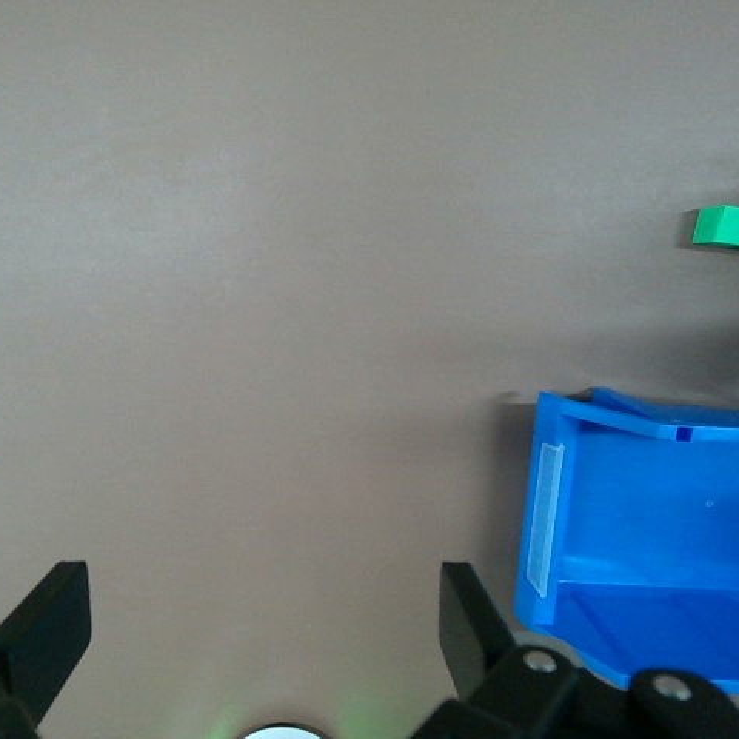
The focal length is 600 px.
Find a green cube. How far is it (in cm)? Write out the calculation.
Pixel: (721, 224)
Endpoints: (724, 244), (727, 204)
Apparent span = sqrt((727 - 724)^2 + (244 - 204)^2) = 40 px
Actual span ≈ 3.6 cm
Distance from the camera = focal length * actual span / apparent span = 600 * 3.6 / 40 = 54.0 cm
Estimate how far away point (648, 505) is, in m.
0.640
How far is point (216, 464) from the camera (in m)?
0.647
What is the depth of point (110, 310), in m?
0.620
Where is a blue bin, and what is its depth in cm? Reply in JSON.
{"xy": [656, 539], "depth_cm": 64.7}
